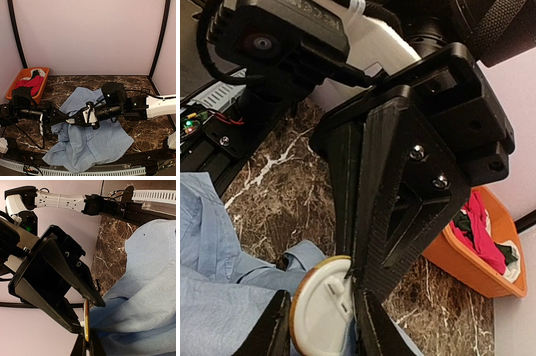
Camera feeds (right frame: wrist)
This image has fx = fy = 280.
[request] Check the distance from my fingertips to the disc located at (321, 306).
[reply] Distance is 7 millimeters.
